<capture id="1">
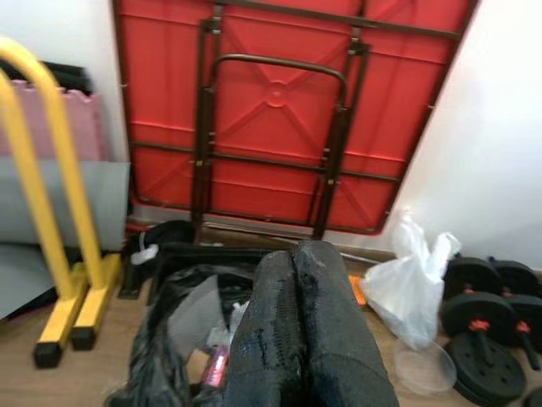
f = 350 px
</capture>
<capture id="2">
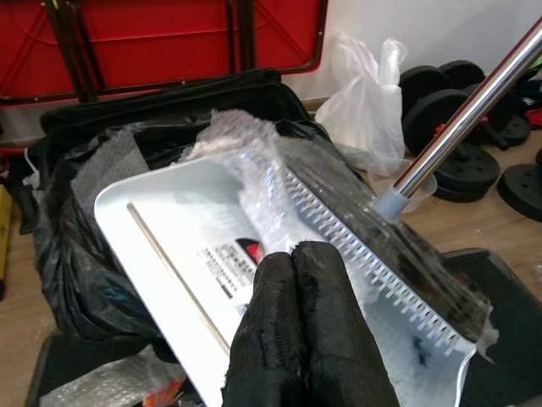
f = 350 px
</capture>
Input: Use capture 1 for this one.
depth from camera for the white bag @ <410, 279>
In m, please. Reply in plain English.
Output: Roughly 1.089 metres from the viewpoint.
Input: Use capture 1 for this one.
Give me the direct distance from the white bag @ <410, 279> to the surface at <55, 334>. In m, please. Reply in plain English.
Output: My estimate is 1.031 metres.
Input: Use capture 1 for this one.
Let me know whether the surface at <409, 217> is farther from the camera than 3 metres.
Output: nope
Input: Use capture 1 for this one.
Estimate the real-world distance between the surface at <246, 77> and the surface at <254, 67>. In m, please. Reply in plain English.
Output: I'd say 0.034 metres.
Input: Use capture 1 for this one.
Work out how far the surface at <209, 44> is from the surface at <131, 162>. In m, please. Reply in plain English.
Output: My estimate is 0.444 metres.
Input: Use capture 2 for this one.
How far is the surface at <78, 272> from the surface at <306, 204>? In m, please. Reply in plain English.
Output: approx 0.314 metres
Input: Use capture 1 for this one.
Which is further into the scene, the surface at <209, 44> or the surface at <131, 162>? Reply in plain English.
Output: The surface at <131, 162> is more distant.
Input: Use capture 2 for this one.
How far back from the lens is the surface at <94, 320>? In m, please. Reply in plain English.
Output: Roughly 0.406 metres from the viewpoint.
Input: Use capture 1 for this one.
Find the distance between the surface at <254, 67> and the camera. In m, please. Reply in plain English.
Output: The surface at <254, 67> sits about 0.910 metres away.
